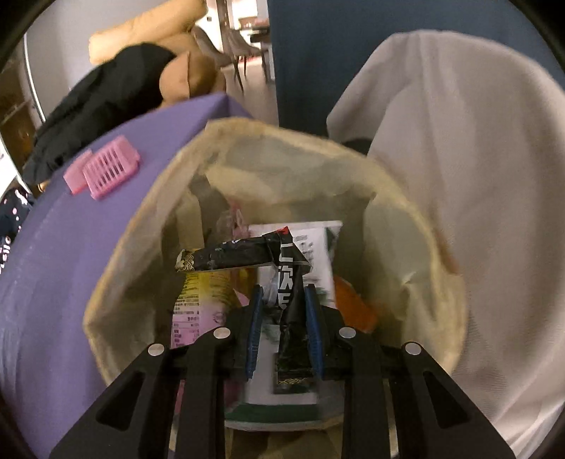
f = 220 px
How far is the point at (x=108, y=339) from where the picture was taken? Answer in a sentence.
The camera's distance to the point at (x=108, y=339) comes out to 8.3cm.
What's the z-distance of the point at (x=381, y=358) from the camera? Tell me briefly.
The point at (x=381, y=358) sits 6.6cm from the camera.
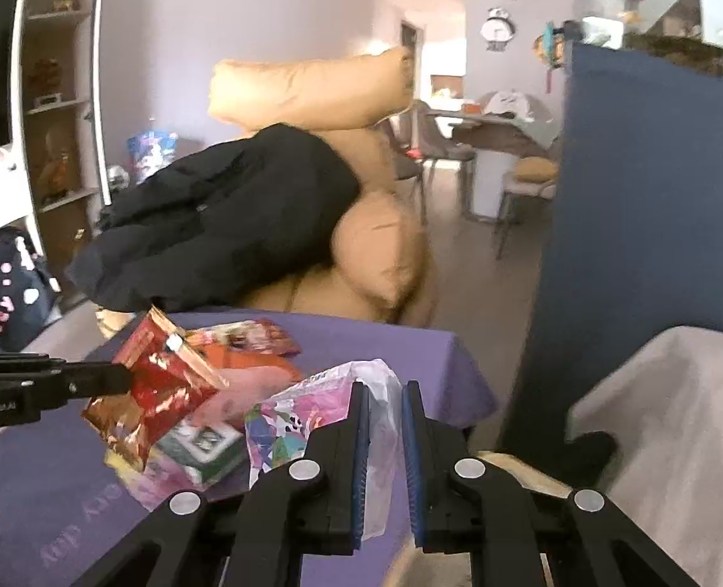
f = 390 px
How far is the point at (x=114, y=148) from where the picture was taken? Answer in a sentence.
The camera's distance to the point at (x=114, y=148) comes out to 177.8cm.
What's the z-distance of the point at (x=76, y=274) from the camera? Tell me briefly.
The point at (x=76, y=274) sits 63.5cm from the camera.
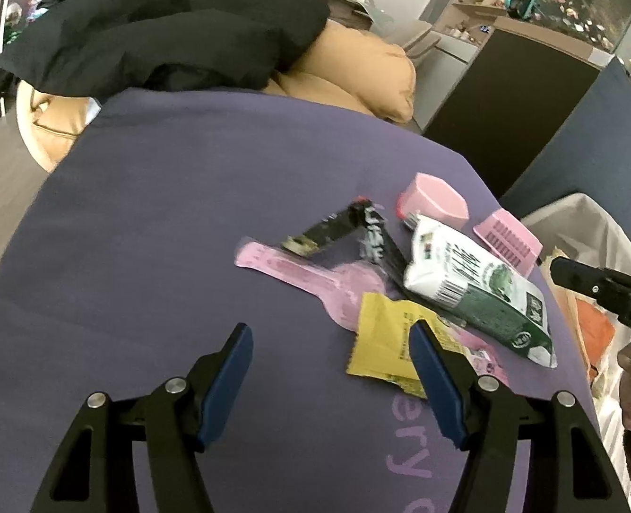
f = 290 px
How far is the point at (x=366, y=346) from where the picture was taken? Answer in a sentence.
The camera's distance to the point at (x=366, y=346) comes out to 14.4cm.
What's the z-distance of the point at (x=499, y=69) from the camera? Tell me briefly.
The point at (x=499, y=69) sits 50.8cm from the camera.
